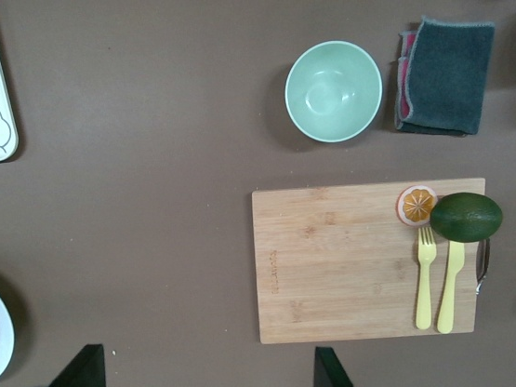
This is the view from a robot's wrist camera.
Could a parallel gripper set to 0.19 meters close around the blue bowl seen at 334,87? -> yep
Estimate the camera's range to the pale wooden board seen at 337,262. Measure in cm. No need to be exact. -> 53 centimeters
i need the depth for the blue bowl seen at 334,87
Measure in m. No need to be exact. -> 0.48 meters
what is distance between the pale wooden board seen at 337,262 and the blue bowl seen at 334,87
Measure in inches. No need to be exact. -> 10 inches
